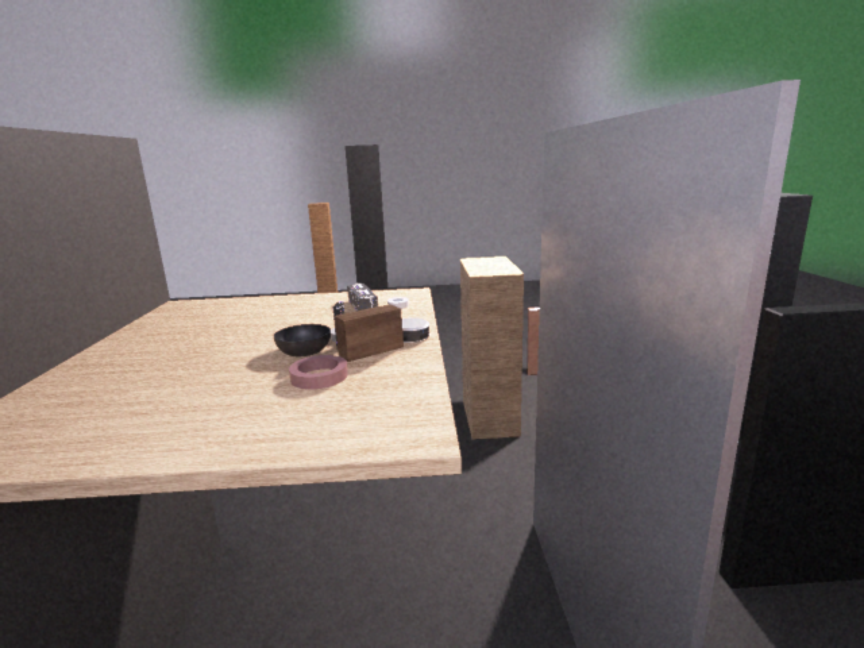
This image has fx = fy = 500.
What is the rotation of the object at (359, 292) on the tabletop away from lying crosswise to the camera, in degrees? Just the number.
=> 70
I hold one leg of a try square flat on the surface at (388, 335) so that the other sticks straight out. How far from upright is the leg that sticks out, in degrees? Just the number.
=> 90
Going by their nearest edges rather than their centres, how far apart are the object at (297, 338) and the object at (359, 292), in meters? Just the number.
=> 0.20
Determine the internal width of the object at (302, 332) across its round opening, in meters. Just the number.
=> 0.11
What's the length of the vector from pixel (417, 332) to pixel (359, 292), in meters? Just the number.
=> 0.34
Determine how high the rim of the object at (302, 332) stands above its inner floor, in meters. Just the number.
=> 0.04
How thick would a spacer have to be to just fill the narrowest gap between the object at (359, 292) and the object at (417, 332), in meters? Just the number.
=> 0.18
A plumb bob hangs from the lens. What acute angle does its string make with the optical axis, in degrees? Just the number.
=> 72
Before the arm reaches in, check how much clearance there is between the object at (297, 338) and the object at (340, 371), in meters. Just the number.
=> 0.05
